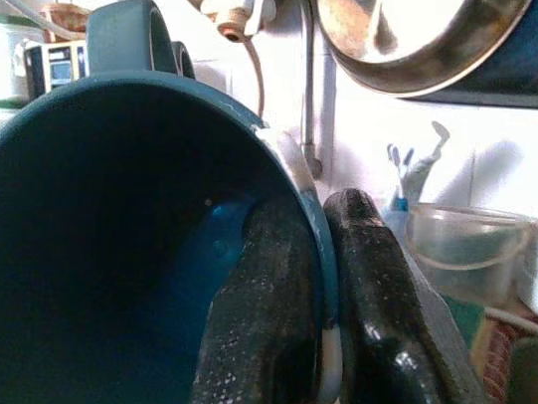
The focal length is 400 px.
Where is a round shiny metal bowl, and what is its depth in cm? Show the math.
Location: (412, 20)
Edge pixels: (320, 23), (516, 23)
Apparent span = 516 − 320 = 196 px
True span ≈ 21.8 cm
Depth = focal length × true span / apparent span = 400 × 21.8 / 196 = 44.5 cm
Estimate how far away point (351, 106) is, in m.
0.548
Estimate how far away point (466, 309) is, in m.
0.345
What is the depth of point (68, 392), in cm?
9.6
